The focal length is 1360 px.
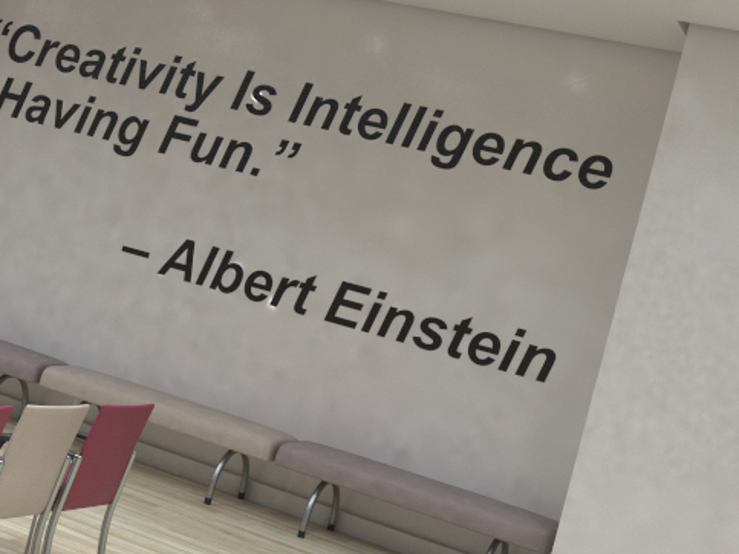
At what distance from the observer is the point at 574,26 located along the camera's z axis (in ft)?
27.7

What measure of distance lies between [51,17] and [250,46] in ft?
5.63

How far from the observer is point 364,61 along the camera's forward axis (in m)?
9.22

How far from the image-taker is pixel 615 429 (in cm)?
758

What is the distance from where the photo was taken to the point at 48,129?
10096 millimetres

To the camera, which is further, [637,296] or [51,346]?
[51,346]

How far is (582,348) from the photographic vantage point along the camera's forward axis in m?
8.54

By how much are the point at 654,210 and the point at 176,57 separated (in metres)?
3.87

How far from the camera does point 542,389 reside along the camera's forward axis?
8.61 m

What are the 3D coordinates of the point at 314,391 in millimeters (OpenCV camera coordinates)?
(-373, 769, 9163)

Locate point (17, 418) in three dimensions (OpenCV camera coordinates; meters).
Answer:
(-2.59, 1.04, 9.92)

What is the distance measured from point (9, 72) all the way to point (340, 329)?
338 centimetres

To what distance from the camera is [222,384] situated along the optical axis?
9.41m

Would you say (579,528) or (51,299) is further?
(51,299)

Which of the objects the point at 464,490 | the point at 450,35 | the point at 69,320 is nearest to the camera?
the point at 464,490

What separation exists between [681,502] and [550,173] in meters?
2.34

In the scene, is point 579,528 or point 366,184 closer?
point 579,528

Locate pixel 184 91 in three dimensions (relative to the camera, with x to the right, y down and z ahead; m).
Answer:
(-1.33, -1.34, 9.70)

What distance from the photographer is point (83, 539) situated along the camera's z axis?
7062 mm

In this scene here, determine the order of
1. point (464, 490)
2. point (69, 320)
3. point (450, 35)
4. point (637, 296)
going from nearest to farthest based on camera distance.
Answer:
1. point (637, 296)
2. point (464, 490)
3. point (450, 35)
4. point (69, 320)

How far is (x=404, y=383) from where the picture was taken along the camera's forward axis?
8.94 m

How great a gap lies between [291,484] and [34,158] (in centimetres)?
318

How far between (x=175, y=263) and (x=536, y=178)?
266 cm
